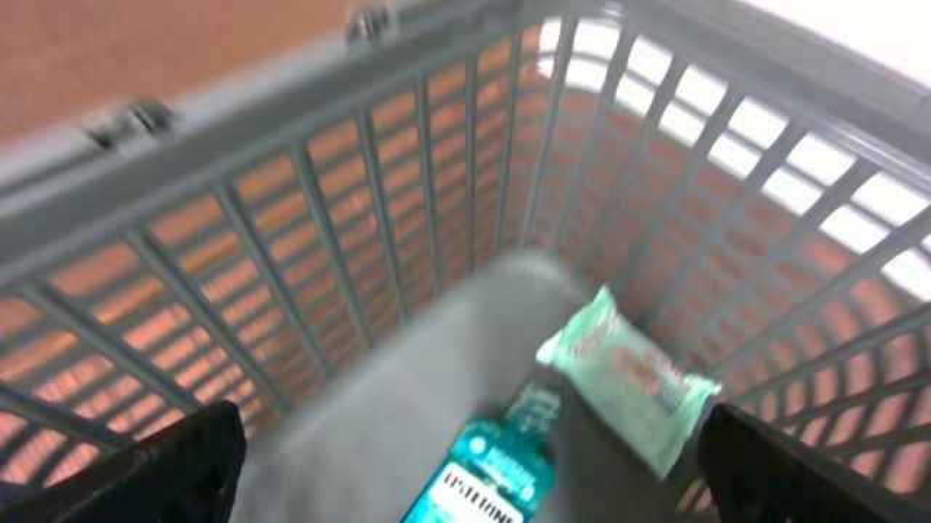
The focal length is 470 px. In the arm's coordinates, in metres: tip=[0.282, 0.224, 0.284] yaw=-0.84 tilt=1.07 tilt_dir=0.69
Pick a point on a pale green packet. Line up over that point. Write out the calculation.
Pale green packet: pixel (648, 398)
Where the gripper would land: below the image
Gap right in the image ≈ 0.148 m
Gap up in the image ≈ 0.089 m
Image right, in the arm's axes = (cos(yaw), sin(yaw)) = (cos(-0.84), sin(-0.84)) = (0.667, -0.745)
Image up, in the arm's axes = (-sin(yaw), cos(yaw)) = (0.745, 0.667)
Move = gap right × image right + gap up × image up = 0.148 × (0.667, -0.745) + 0.089 × (0.745, 0.667) = (0.165, -0.051) m
New position = tip + move = (0.282, 0.224) + (0.165, -0.051) = (0.447, 0.173) m
Distance to move = √(0.165² + (-0.051)²) = 0.173 m
Lined up before the move (within 0.02 m)? 0.173 ≥ 0.02, so no
